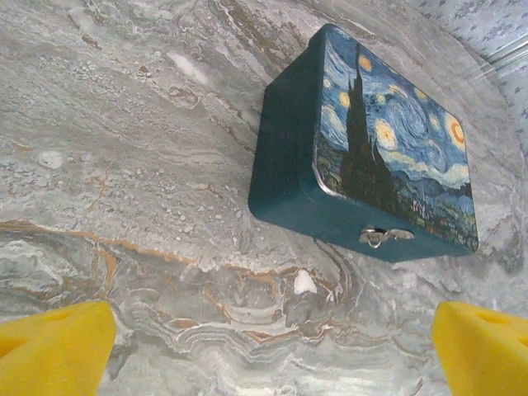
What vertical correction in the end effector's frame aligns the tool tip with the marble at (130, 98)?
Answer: 3.9 cm up
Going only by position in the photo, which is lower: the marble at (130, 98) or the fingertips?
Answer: The fingertips
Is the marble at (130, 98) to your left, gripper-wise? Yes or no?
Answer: Yes
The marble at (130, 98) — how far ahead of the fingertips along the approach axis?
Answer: 14.1 cm
